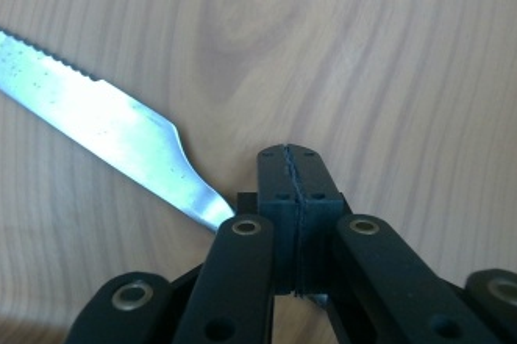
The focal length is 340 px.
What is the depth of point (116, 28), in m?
0.104
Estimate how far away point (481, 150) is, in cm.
11.4
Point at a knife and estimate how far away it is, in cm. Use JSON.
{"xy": [127, 135], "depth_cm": 10.6}
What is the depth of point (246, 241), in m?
0.070
